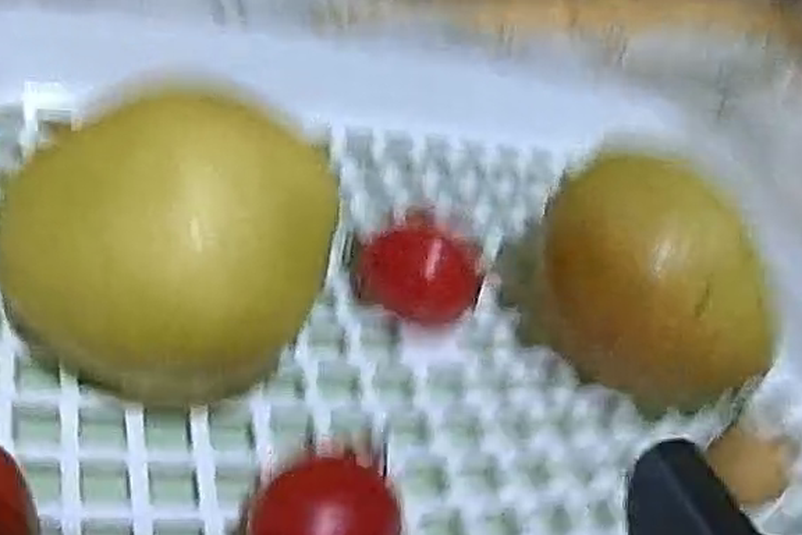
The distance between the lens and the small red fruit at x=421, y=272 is 227 millimetres.
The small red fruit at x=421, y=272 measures 34 millimetres across.
